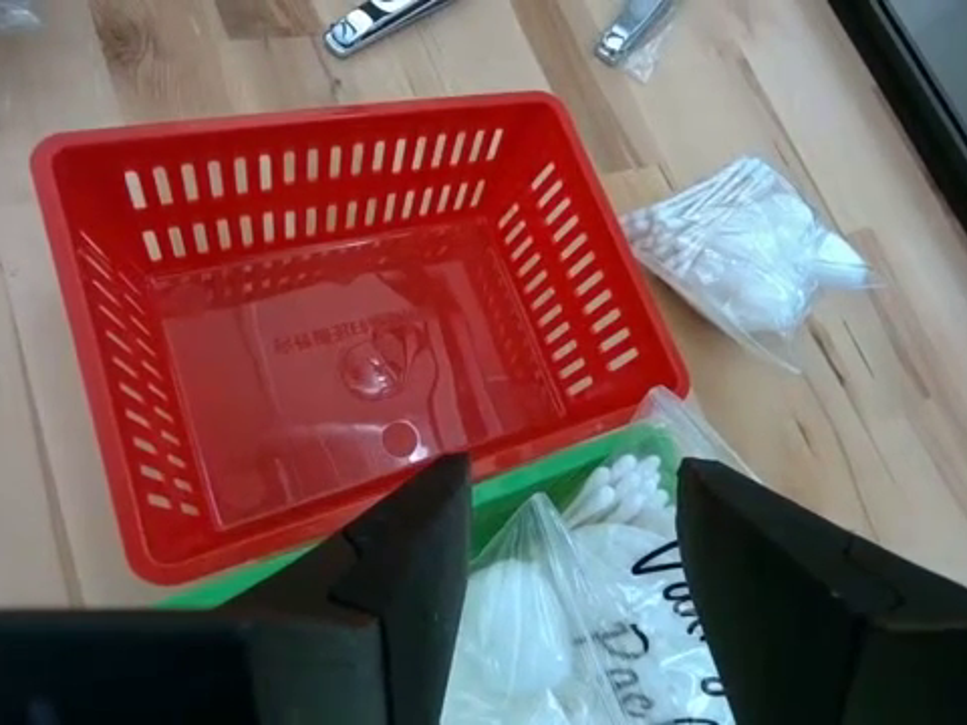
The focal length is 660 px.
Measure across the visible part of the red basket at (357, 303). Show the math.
Real size ≈ 15.1 cm
Opposite edges: (80, 368), (621, 237)
Size in the image = √((621 - 80)² + (368 - 237)²) = 557 px
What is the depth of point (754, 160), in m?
0.294
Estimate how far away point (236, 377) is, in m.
0.209
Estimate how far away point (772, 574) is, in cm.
7.4
